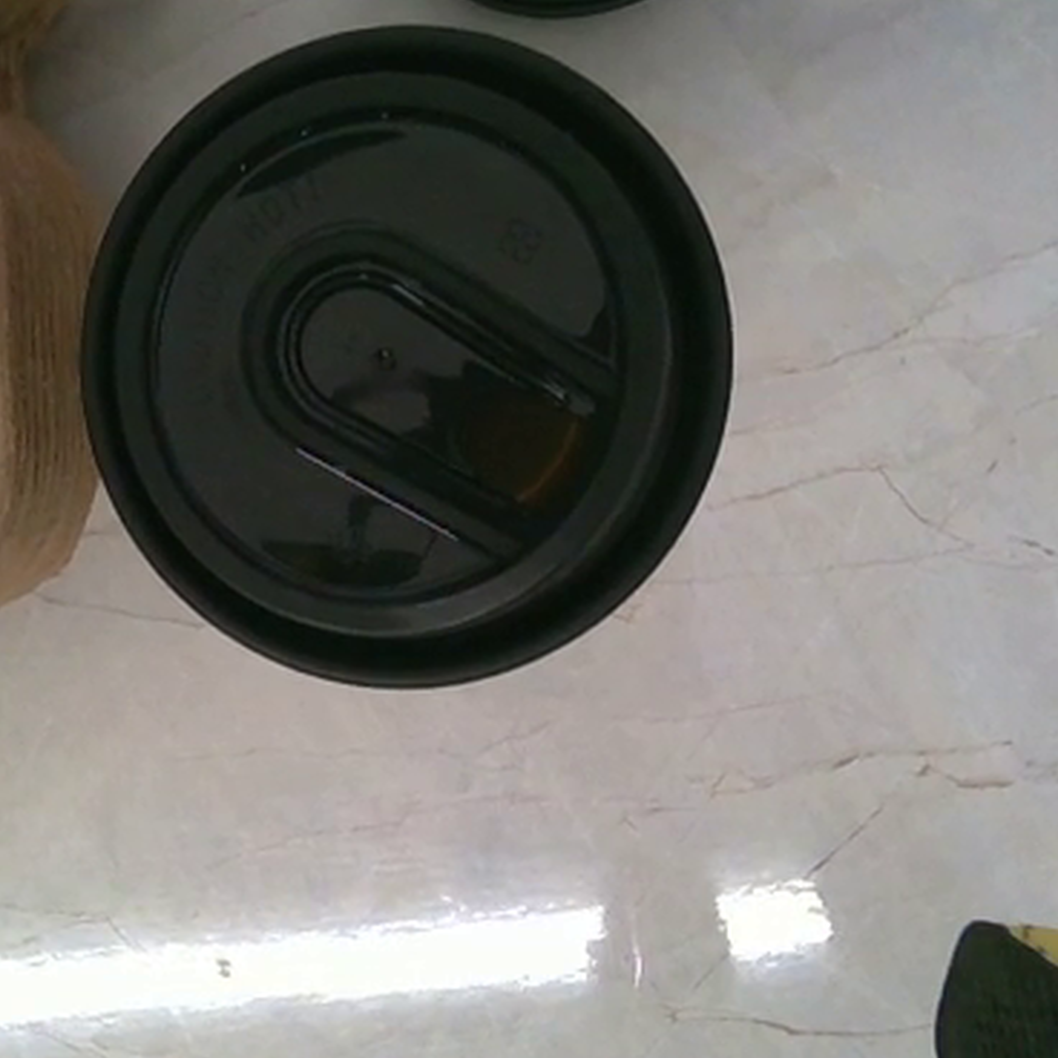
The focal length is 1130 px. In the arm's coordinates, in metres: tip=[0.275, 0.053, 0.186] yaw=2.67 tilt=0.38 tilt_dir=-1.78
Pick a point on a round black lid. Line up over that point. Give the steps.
Round black lid: at (409, 346)
Where the gripper would land: (456, 641)
Gap right in the picture ≈ -0.001 m
Gap up in the picture ≈ 0.058 m
Picture right, in the arm's axes = (cos(yaw), sin(yaw)) = (cos(2.67), sin(2.67)) = (-0.891, 0.454)
Picture up, in the arm's axes = (-sin(yaw), cos(yaw)) = (-0.454, -0.891)
Move = gap right × picture right + gap up × picture up = -0.001 × (-0.891, 0.454) + 0.058 × (-0.454, -0.891) = (-0.025, -0.052) m
Goal = tip + move = (0.275, 0.053) + (-0.025, -0.052) = (0.250, 0.001) m
Distance to move = √((-0.025)² + (-0.052)²) = 0.058 m
Already lined up (within 0.02 m)? 0.058 ≥ 0.02, so no
